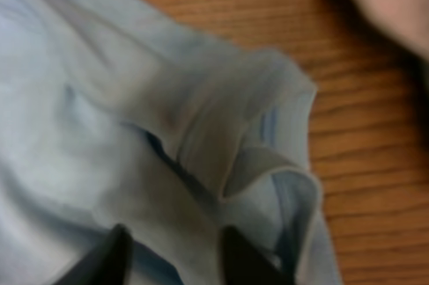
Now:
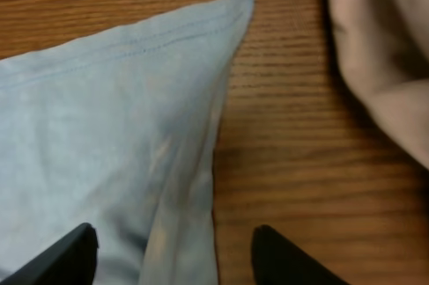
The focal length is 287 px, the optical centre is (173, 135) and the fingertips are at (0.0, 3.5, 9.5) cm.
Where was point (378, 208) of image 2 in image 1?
[367, 120]
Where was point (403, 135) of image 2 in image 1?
[397, 22]
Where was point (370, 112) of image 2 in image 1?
[359, 4]
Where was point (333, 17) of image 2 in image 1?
out of view
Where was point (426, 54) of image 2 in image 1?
out of view
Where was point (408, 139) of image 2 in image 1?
[402, 25]
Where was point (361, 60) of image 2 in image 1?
out of view
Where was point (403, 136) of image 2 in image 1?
[396, 23]
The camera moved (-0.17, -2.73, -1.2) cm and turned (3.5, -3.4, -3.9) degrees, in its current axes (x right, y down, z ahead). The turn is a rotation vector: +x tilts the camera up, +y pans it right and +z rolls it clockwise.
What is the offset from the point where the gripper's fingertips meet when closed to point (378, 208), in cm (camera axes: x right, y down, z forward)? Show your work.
Match in image 1: (367, 120)
Lens distortion: small
Corrected for the turn = (367, 120) rotated by (-3.5, 3.4, 3.9) degrees = (393, 152)
Parallax in y = 152 − 208 = -56 px
Pixels from centre = 152 − 135 = 17 px
Depth = (focal length × move down − pixels from centre × move ahead) / parallax = (287 × (-2.73) − 17 × (-1.2)) / (-56) = (-783.51 − (-20.4)) / (-56) = -763.11 / (-56) = 13.6 cm
Right of the camera = (x − centre x) × depth / focal length = (378 − 173) × 13.6 / 287 = 9.7 cm
Down from the camera = (y − centre y) × depth / focal length = (208 − 135) × 13.6 / 287 = 3.5 cm
Offset = (right, down, depth) − fingertips = (9.7, 3.5, 13.6) − (0.0, 3.5, 9.5) = (9.7, 0.0, 4.1) cm
Between the fingers? no
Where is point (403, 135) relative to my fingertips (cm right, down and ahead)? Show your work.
Match in image 1: (397, 22)
Lens distortion: small
Corrected for the turn = (397, 22) rotated by (-3.5, 3.4, 3.9) degrees = (428, 53)
Parallax in y = 53 − 135 = -82 px
Pixels from centre = 53 − 135 = -82 px
Depth = (focal length × move down − pixels from centre × move ahead) / parallax = (287 × (-2.73) − (-82) × (-1.2)) / (-82) = (-783.51 − 98.4) / (-82) = -881.91 / (-82) = 10.8 cm
Right of the camera = (x − centre x) × depth / focal length = (403 − 173) × 10.8 / 287 = 8.7 cm
Down from the camera = (y − centre y) × depth / focal length = (135 − 135) × 10.8 / 287 = 0.0 cm
Offset = (right, down, depth) − fingertips = (8.7, 0.0, 10.8) − (0.0, 3.5, 9.5) = (8.7, -3.5, 1.3) cm
Between the fingers? no
